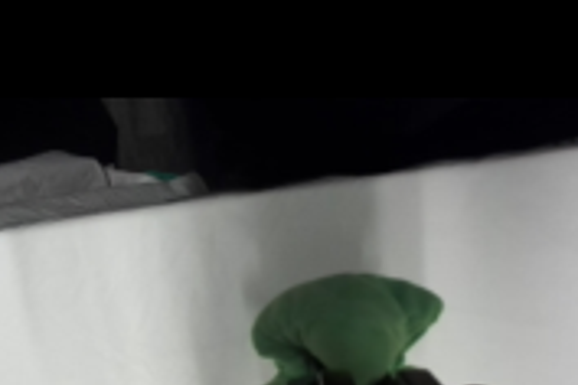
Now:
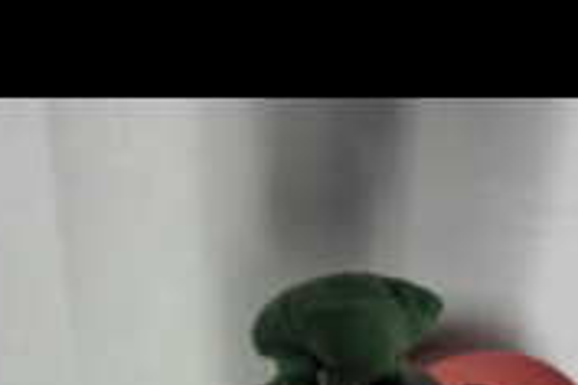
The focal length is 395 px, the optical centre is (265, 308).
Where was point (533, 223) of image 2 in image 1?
out of view
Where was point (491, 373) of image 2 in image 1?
out of view
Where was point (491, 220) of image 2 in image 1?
out of view
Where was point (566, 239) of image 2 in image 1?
out of view
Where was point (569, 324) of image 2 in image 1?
out of view
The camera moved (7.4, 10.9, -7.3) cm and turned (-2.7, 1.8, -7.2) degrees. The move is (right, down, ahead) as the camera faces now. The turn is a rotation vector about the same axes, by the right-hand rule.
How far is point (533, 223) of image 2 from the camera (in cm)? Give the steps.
Match in image 1: out of view, so can't triangulate
Depth by eye ≈ 31.4 cm
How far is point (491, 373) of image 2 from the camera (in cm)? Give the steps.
Match in image 1: out of view, so can't triangulate
Depth by eye ≈ 33.3 cm
